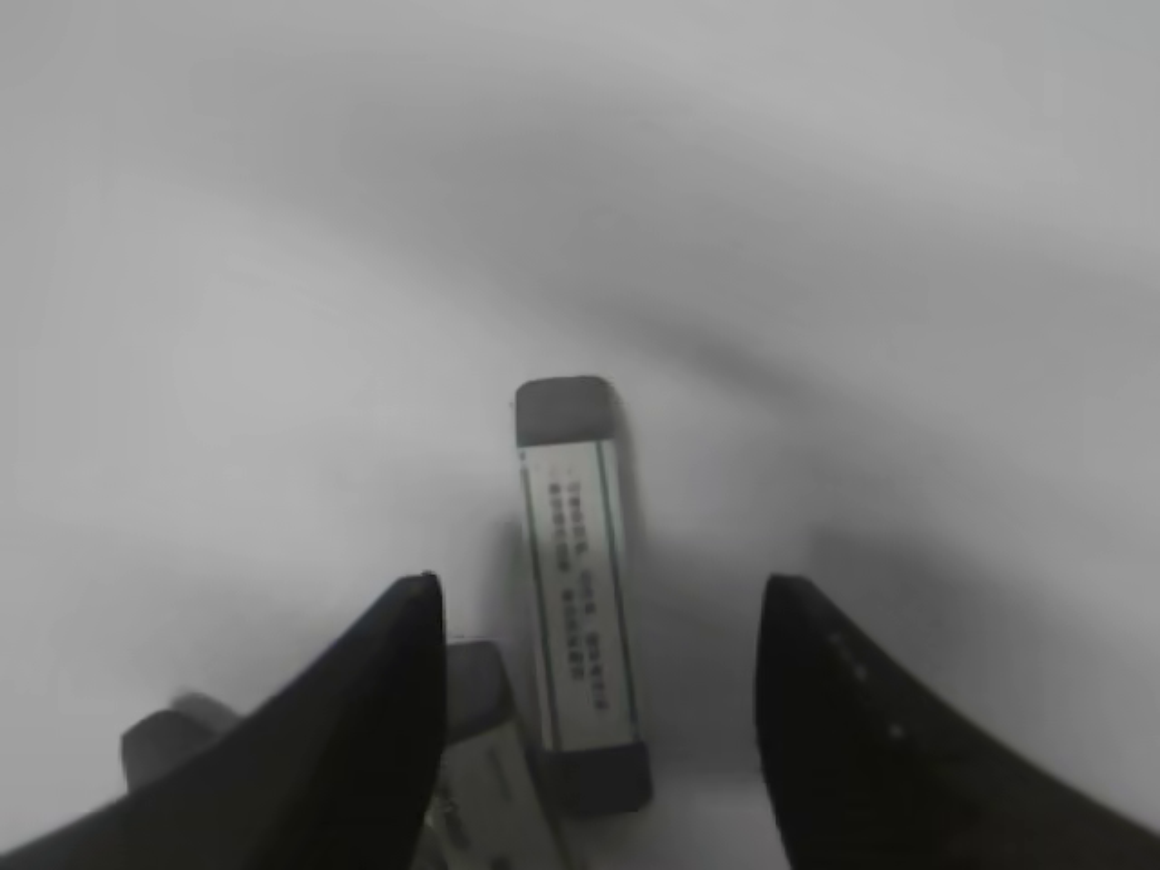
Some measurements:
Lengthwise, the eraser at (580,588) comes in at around 2.8 inches.
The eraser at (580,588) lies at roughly 5.7 inches from the camera.
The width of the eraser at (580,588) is 0.6 inches.
